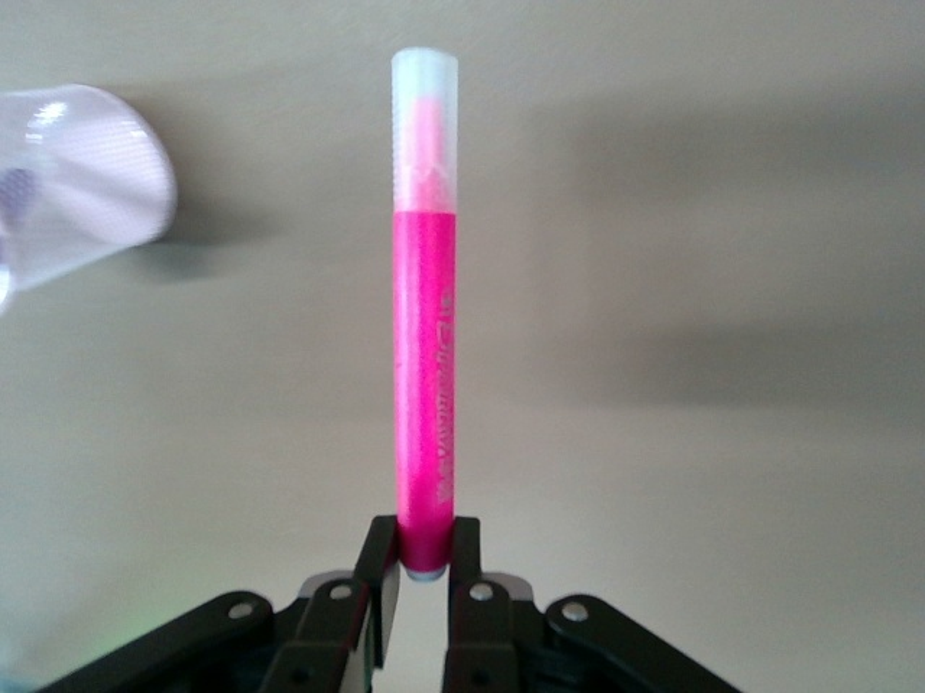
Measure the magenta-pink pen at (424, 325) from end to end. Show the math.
Actual span ≈ 12.5 cm
Endpoints: (424, 49), (424, 579)
Span in the image = 579 - 49 = 530 px
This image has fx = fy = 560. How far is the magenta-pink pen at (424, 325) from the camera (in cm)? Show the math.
Depth = focal length · actual span / span in the image = 560 · 12.5 / 530 = 13.2 cm
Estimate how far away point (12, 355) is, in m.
0.381
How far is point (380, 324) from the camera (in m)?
0.295
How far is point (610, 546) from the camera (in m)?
0.331
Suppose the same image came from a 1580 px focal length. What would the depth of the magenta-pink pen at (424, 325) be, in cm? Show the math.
Depth = focal length · actual span / span in the image = 1580 · 12.5 / 530 = 37.3 cm
